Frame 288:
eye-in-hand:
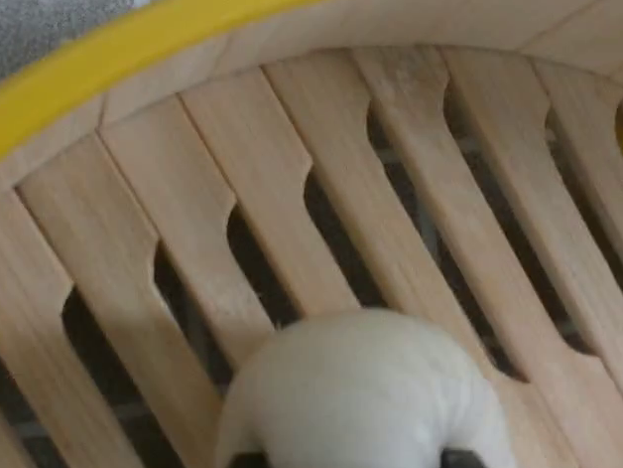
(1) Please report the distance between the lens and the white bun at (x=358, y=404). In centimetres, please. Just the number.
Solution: 10.8
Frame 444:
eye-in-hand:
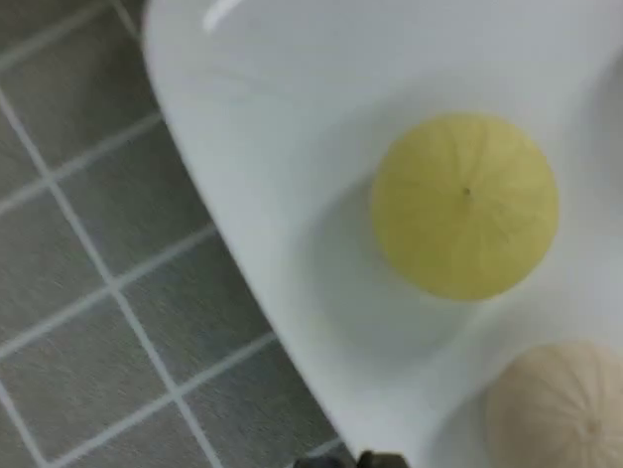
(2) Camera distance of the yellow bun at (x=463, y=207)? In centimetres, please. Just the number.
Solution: 25.3
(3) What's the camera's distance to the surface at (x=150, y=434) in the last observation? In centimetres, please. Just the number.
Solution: 29.3
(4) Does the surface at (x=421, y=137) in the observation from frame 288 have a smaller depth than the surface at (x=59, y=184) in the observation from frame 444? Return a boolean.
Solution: true
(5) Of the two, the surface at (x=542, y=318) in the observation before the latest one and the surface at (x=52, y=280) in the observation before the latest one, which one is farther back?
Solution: surface at (x=542, y=318) in the observation before the latest one
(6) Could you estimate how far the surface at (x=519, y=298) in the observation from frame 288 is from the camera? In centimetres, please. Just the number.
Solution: 15.9
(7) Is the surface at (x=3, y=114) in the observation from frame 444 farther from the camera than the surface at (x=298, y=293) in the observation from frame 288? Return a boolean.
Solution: true
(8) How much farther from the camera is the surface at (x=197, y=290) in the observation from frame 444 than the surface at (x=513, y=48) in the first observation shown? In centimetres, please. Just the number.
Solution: 13.7
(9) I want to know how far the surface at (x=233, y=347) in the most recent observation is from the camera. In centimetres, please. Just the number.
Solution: 29.7
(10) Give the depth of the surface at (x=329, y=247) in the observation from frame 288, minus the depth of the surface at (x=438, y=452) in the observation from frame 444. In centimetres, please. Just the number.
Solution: -12.9
